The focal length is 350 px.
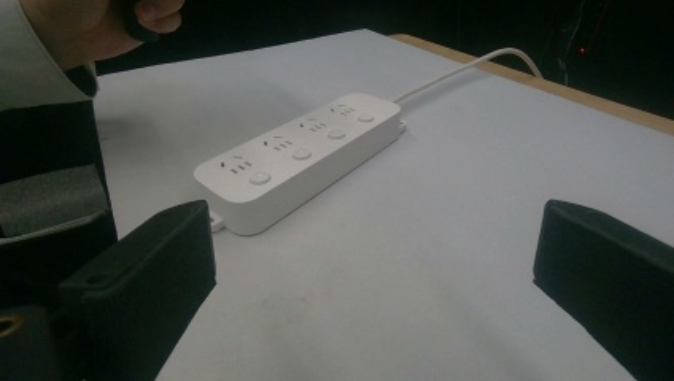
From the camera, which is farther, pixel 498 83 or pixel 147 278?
pixel 498 83

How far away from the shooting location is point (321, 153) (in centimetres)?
27.6

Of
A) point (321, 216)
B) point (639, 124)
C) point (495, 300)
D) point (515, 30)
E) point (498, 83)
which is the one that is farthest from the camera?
point (515, 30)

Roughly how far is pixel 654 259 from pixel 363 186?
232mm

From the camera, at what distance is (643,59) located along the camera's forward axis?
54.09 inches

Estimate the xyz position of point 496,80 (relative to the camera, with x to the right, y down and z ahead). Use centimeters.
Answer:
(22.6, -15.5, 48.5)

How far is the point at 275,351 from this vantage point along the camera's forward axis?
0.178 metres

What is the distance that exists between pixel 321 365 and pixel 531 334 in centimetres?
11.4

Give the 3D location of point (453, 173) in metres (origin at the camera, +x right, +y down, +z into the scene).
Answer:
(0.104, -0.014, 0.306)

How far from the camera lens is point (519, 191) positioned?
286 mm

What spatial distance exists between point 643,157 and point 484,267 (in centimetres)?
23.5

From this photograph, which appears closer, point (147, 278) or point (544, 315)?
point (147, 278)

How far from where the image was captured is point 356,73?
0.507 m

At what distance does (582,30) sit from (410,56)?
1.414 meters

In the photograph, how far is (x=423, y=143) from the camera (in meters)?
0.347

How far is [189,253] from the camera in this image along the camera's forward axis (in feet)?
0.257

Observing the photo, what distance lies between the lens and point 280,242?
241 mm

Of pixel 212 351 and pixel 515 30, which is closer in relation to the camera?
pixel 212 351

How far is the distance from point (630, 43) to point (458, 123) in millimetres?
1546

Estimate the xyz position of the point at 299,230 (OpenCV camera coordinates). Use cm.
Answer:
(-2.6, 2.9, 24.9)

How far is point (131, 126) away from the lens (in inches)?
14.76

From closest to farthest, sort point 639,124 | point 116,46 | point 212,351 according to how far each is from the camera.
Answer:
1. point 212,351
2. point 116,46
3. point 639,124

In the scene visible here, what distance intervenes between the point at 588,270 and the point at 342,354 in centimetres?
13.4
